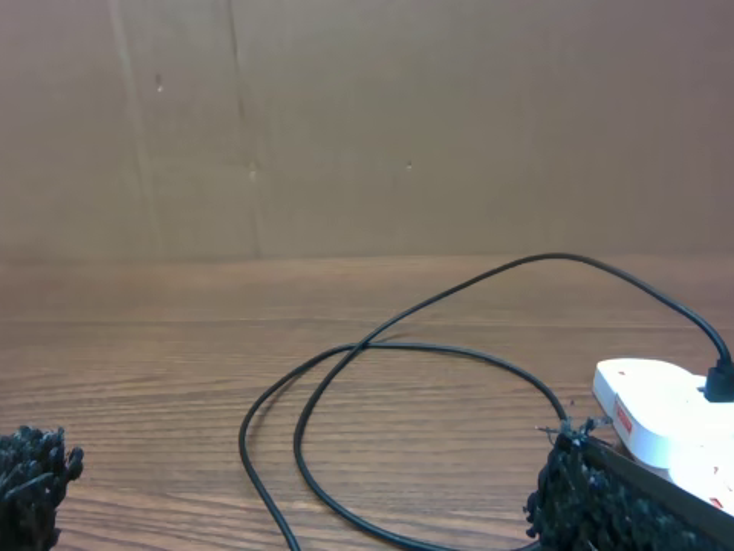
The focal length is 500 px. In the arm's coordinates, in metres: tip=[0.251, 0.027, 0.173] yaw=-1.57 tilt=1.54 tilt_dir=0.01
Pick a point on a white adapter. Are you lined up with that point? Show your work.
White adapter: pixel (696, 438)
Where the gripper would land if it went straight down: below the picture
Offset right in the picture ~ 0.197 m
Offset up in the picture ~ 0.131 m
Picture right, in the arm's axes = (cos(yaw), sin(yaw)) = (cos(-1.57), sin(-1.57)) = (0.001, -1.000)
Picture up, in the arm's axes = (-sin(yaw), cos(yaw)) = (1.000, 0.001)
Move = offset right * picture right + offset up * picture up = 0.197 * (0.001, -1.000) + 0.131 * (1.000, 0.001) = (0.131, -0.197) m
Target = tip + move = (0.251, 0.027) + (0.131, -0.197) = (0.382, -0.170) m
Length of the move = sqrt(0.131**2 + (-0.197)**2) = 0.237 m
Lined up (within 0.02 m)? 0.237 >= 0.02, so no
